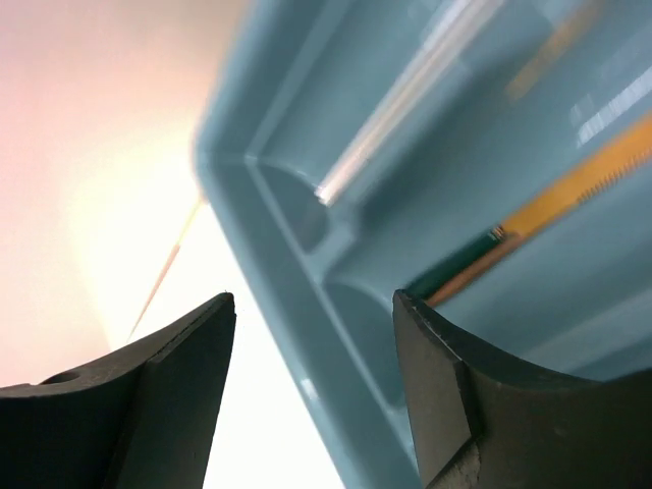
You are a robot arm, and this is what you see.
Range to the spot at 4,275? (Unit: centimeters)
About 45.0 cm.

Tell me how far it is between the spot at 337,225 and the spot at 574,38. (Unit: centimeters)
15.7 cm

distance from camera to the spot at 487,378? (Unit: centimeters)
That's 6.7 cm.

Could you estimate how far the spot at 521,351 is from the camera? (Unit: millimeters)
It's 234 mm away.

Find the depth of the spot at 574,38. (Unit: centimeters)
That's 17.4 cm.

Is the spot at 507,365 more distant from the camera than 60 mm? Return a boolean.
True

